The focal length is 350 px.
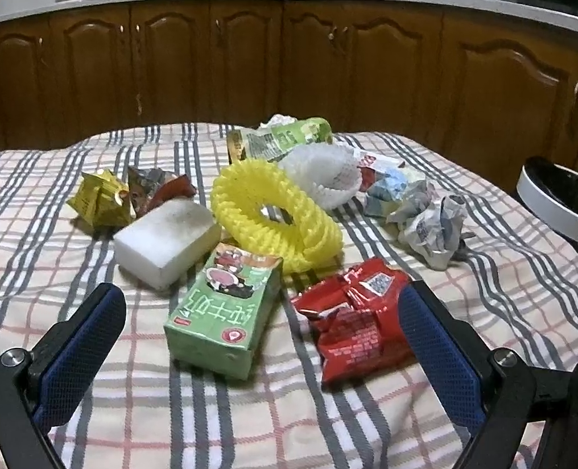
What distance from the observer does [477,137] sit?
80.6 cm

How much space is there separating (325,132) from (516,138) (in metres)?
0.617

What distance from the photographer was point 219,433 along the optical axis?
16.0 cm

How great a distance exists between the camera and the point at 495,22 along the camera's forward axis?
0.626 m

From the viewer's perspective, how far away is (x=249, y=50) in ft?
4.699

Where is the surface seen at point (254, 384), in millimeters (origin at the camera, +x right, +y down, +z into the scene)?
(-18, 87, 189)

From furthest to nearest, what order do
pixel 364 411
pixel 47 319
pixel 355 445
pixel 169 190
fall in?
pixel 169 190
pixel 47 319
pixel 364 411
pixel 355 445

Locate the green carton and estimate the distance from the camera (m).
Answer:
(225,318), 0.193 m

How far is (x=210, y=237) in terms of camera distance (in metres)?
0.275

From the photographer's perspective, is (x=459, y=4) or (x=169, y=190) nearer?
(x=169, y=190)

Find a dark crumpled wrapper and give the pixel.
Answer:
(160,186)

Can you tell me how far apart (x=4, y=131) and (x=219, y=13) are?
1.074 metres

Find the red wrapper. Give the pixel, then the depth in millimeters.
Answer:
(352,319), 191 millimeters

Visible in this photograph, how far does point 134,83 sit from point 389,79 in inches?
39.93

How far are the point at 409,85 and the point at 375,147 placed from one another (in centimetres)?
59.6

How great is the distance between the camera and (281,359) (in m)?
0.205

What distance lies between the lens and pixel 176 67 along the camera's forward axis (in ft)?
4.333

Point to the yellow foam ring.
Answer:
[275,223]

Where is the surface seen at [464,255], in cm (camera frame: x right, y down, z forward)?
(15.4, 2.2, 28.1)

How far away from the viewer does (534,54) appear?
576 millimetres

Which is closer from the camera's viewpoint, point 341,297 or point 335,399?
point 335,399
